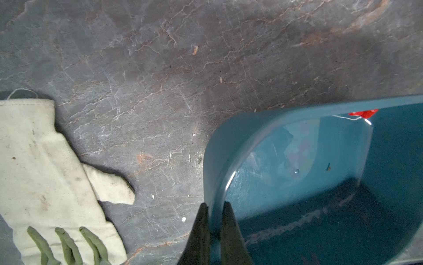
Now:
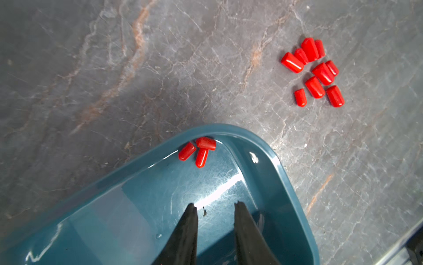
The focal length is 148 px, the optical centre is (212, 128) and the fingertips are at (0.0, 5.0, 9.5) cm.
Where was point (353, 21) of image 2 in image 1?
out of view
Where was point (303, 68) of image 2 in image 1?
out of view
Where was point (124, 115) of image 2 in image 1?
[331, 54]
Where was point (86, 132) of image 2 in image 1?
[301, 51]
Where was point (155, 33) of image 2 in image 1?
[398, 2]
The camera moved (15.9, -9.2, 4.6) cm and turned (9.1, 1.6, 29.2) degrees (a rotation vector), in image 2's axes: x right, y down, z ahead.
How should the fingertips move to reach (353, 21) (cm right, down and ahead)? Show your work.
In image 1: out of view, so can't triangulate
Depth by eye ≈ 16.9 cm
Right of the camera ≈ 16.2 cm
Down from the camera ≈ -11.5 cm
Offset = (right, down, depth) − fingertips = (16.2, -11.5, 16.9) − (0.0, 5.0, 9.5) = (16.2, -16.5, 7.4) cm
Would the fingertips close on that exact spot? no
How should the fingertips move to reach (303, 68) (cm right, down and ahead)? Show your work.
In image 1: out of view, so can't triangulate
Depth by eye ≈ 15.2 cm
Right of the camera ≈ 9.3 cm
Down from the camera ≈ -5.8 cm
Offset = (right, down, depth) − fingertips = (9.3, -5.8, 15.2) − (0.0, 5.0, 9.5) = (9.3, -10.8, 5.7) cm
Would the fingertips close on that exact spot? no
